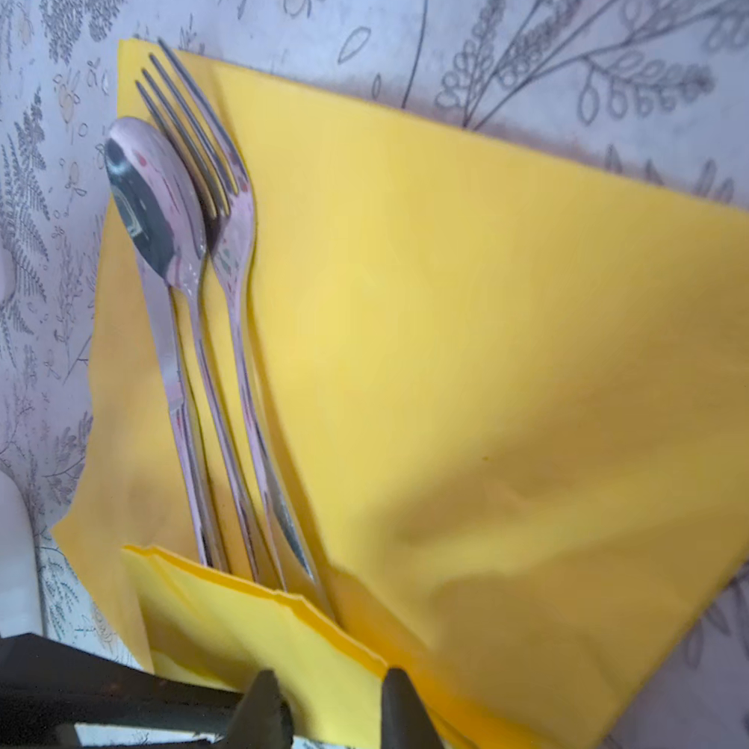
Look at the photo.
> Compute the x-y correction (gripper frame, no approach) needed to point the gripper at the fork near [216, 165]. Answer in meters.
0.029m to the left / 0.082m up
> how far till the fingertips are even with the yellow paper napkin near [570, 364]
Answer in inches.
0.6in
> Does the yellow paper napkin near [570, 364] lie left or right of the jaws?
right
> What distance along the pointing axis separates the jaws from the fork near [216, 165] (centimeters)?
9.0cm
